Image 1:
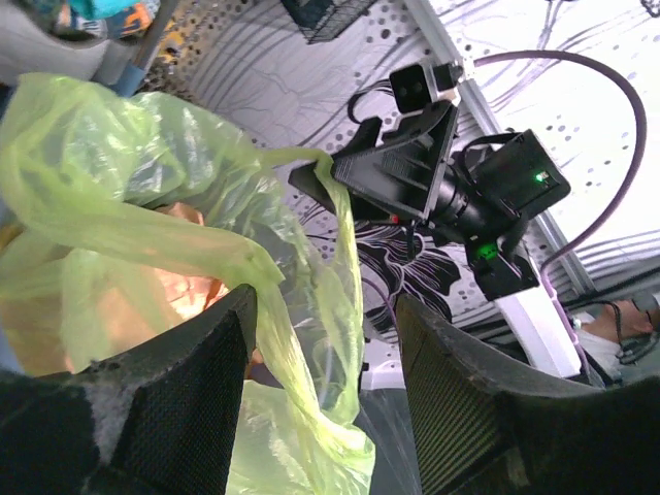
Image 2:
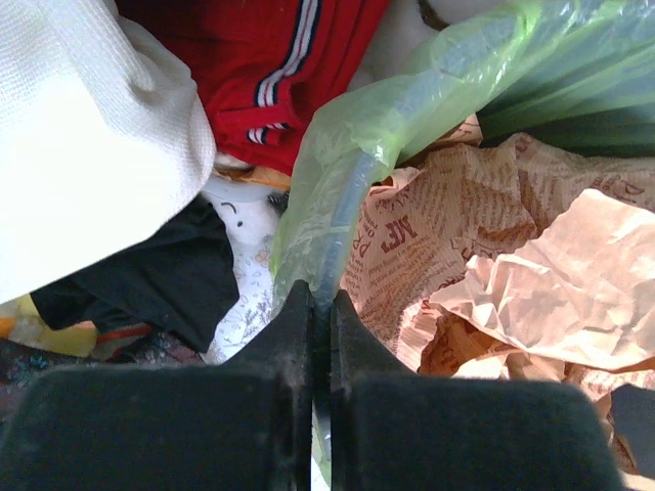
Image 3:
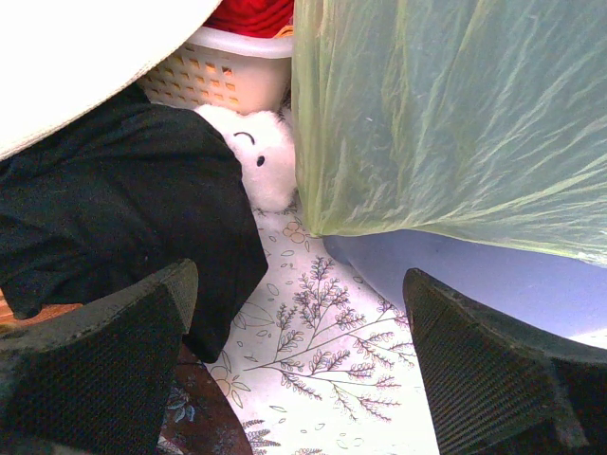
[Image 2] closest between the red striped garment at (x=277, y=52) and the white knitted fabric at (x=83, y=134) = white knitted fabric
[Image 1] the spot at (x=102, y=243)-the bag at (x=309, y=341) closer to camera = spot at (x=102, y=243)
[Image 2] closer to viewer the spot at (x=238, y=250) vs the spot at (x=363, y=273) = spot at (x=363, y=273)
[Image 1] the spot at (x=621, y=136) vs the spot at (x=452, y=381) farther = spot at (x=621, y=136)
